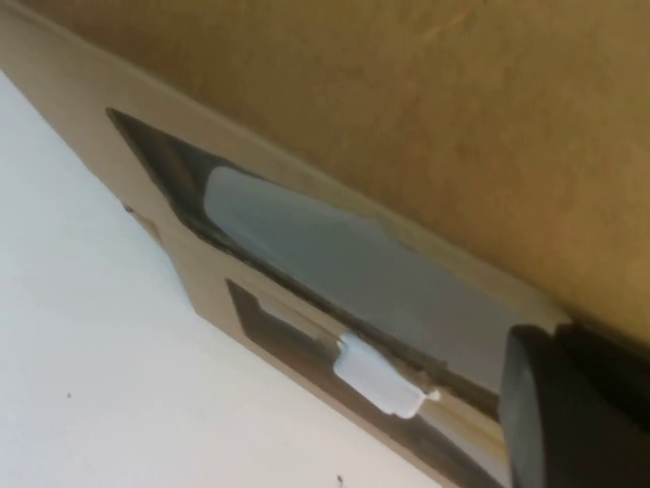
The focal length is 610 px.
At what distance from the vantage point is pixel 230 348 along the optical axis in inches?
15.96

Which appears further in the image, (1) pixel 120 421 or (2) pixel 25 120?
(2) pixel 25 120

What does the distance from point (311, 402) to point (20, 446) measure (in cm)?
18.9

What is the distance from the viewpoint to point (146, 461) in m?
0.38

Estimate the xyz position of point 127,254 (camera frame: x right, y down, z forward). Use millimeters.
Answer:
(-136, 3, 443)

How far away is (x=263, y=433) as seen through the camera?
381 millimetres

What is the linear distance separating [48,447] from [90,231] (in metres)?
0.15

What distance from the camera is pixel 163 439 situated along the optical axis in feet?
1.27

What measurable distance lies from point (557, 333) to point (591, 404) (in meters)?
0.03

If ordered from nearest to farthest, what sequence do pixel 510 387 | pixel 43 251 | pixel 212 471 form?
pixel 510 387, pixel 212 471, pixel 43 251

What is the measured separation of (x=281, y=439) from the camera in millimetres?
377

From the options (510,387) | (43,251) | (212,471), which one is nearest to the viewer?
(510,387)

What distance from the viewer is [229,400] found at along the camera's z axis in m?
0.39

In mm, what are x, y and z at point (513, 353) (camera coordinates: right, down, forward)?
(35, 18, 109)

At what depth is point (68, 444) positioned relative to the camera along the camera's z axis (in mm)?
393

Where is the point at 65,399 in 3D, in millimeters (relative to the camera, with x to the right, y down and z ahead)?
(-165, 97, 405)

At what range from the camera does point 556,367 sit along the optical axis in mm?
86

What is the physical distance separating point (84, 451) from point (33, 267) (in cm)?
14.2

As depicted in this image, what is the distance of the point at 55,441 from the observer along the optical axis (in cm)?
39.5

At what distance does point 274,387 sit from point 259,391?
0.033 feet

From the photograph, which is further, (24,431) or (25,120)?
(25,120)

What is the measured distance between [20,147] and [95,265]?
0.13 metres
